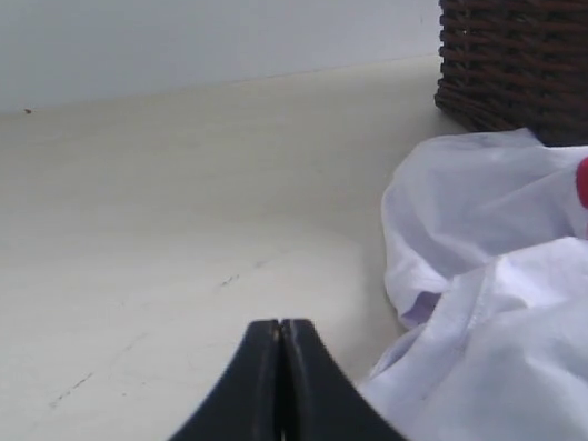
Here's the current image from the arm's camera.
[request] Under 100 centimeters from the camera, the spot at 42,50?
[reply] Yep.
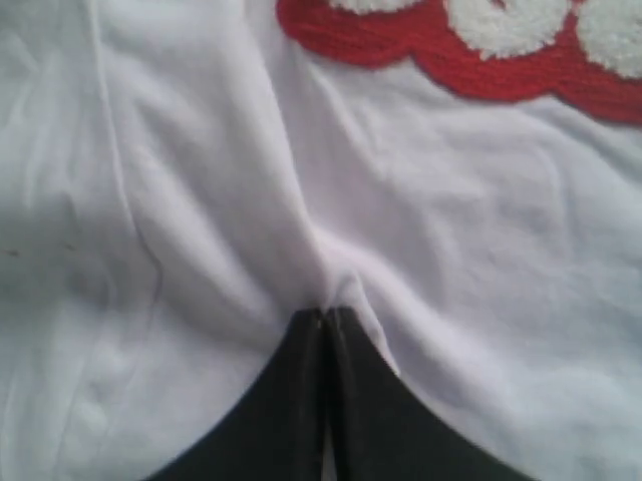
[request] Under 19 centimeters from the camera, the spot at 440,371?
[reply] Yep.
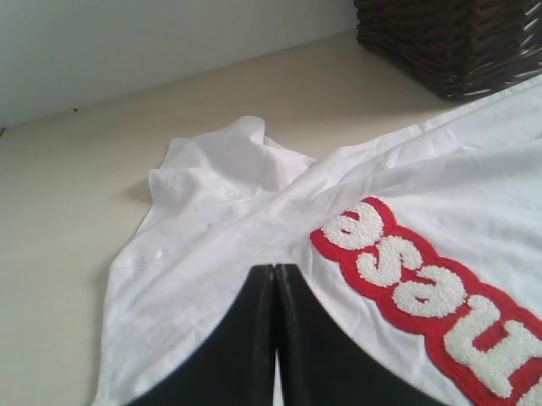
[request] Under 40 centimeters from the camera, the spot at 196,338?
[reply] Yep.
